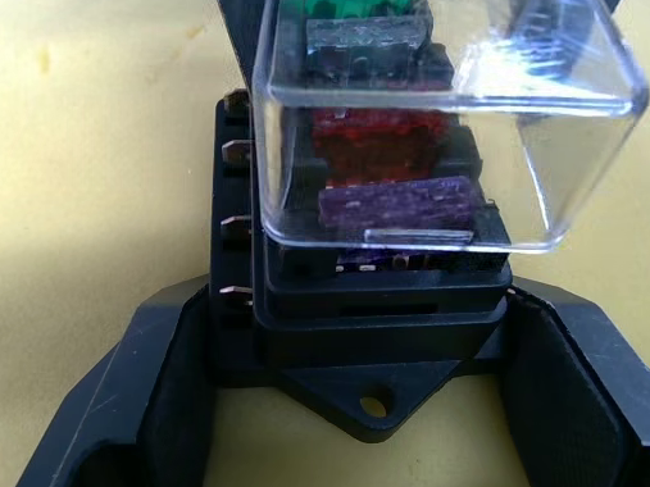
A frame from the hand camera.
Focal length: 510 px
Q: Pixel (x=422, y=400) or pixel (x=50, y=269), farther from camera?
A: pixel (x=50, y=269)
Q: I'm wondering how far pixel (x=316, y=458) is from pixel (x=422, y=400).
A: 2.1 cm
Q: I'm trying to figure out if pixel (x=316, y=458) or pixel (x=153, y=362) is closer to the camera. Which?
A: pixel (x=153, y=362)
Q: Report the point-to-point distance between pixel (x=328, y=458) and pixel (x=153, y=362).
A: 3.8 cm
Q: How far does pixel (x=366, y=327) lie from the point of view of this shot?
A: 7.5 cm
